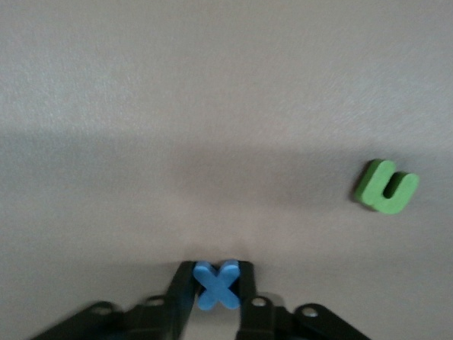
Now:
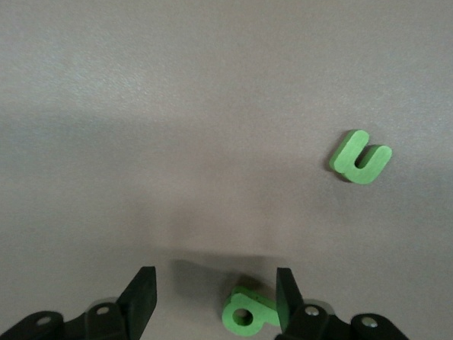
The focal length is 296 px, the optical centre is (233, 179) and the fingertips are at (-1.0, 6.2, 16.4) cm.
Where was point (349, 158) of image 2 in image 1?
[376, 189]
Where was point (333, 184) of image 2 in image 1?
[361, 214]
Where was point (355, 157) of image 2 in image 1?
[382, 187]
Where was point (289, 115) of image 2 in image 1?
[308, 146]
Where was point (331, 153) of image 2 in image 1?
[357, 184]
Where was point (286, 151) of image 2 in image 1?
[309, 185]
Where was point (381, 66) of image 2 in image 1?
[401, 94]
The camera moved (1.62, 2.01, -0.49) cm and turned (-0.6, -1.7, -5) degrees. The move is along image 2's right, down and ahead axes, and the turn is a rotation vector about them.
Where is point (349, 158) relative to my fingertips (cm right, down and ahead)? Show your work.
Match in image 1: (376, 189)
Lens distortion: small
With the camera's turn undone = (376, 189) rotated by (0.6, 1.7, 5) degrees = (386, 199)
Parallax in y = 199 - 158 = 41 px
Pixels from centre = 199 - 179 = 20 px
Depth = (focal length * move down - pixels from centre * move ahead) / parallax = (296 * 2.01 - 20 * (-0.49)) / 41 = (594.96 - (-9.8)) / 41 = 604.76 / 41 = 14.8 cm
Right of the camera = (x - centre x) * depth / focal length = (349 - 233) * 14.8 / 296 = 5.8 cm
Down from the camera = (y - centre y) * depth / focal length = (158 - 179) * 14.8 / 296 = -1.1 cm
From the fingertips = (right, down, depth) - fingertips = (5.8, -1.1, 14.8) - (-1.0, 6.2, 16.4) = (6.8, -7.3, -1.6) cm
Is that point where the fingertips would close? no
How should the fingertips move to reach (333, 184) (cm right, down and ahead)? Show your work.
Match in image 1: (361, 214)
Lens distortion: small
With the camera's turn undone = (361, 214) rotated by (0.6, 1.7, 5) degrees = (368, 223)
Parallax in y = 223 - 184 = 39 px
Pixels from centre = 223 - 179 = 44 px
Depth = (focal length * move down - pixels from centre * move ahead) / parallax = (296 * 2.01 - 44 * (-0.49)) / 39 = (594.96 - (-21.56)) / 39 = 616.52 / 39 = 15.8 cm
Right of the camera = (x - centre x) * depth / focal length = (333 - 233) * 15.8 / 296 = 5.3 cm
Down from the camera = (y - centre y) * depth / focal length = (184 - 179) * 15.8 / 296 = 0.3 cm
From the fingertips = (right, down, depth) - fingertips = (5.3, 0.3, 15.8) - (-1.0, 6.2, 16.4) = (6.3, -5.9, -0.6) cm
Is that point where the fingertips would close? no
